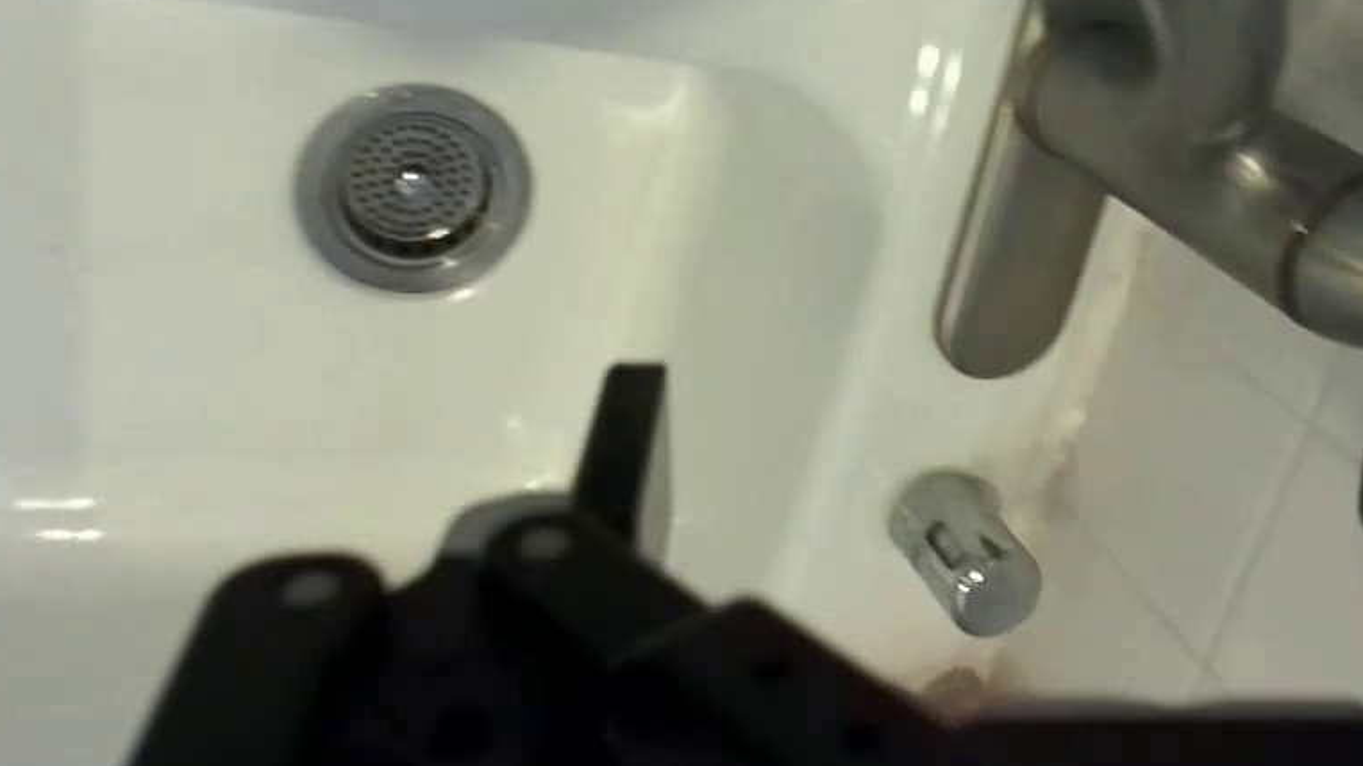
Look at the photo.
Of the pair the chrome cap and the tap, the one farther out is the chrome cap.
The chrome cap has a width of 4cm.
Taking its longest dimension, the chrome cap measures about 8cm.
